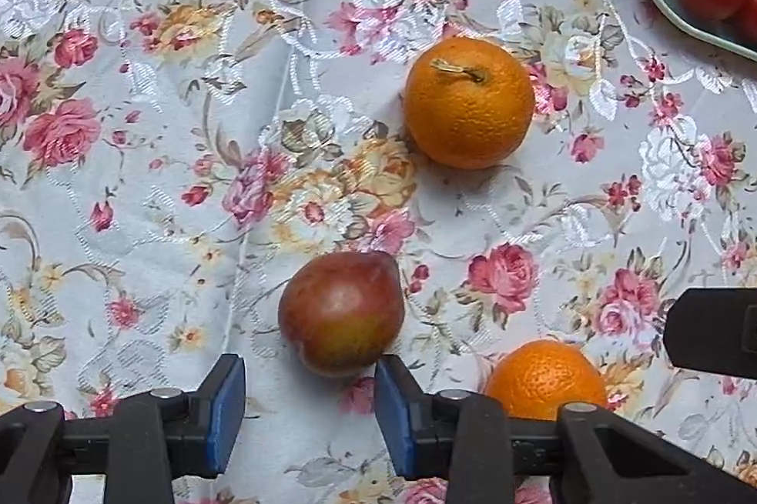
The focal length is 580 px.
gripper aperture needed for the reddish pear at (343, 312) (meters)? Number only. 0.035
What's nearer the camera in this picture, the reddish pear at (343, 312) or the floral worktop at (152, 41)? reddish pear
